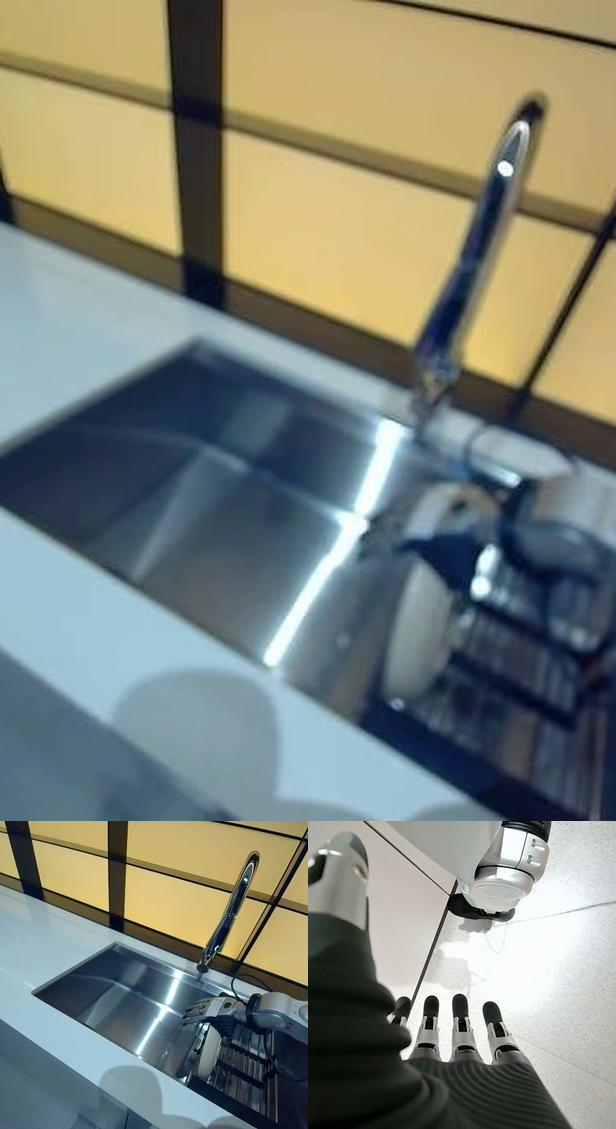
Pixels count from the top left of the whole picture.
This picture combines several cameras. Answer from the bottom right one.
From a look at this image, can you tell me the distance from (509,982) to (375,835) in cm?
48.1

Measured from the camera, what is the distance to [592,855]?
0.524 m

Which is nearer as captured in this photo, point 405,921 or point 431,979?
point 405,921

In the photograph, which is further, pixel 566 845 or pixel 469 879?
pixel 566 845

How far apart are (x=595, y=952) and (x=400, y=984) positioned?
0.493 meters

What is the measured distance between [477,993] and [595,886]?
1.312ft

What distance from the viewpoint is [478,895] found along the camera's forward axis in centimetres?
33.0

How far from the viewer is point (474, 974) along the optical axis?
613 millimetres

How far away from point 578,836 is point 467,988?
1.548ft

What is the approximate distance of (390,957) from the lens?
15.23 inches

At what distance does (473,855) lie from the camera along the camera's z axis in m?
0.212

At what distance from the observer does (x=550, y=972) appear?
579mm

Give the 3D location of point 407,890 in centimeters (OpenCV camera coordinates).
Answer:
(-9.6, -14.8, 33.8)

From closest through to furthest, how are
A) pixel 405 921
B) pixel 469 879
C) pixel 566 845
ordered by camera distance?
pixel 469 879 < pixel 405 921 < pixel 566 845

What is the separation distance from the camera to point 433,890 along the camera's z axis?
43.0cm

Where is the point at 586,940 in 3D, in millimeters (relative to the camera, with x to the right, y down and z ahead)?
(308, -89, 555)

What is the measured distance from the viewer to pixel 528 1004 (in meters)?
0.598
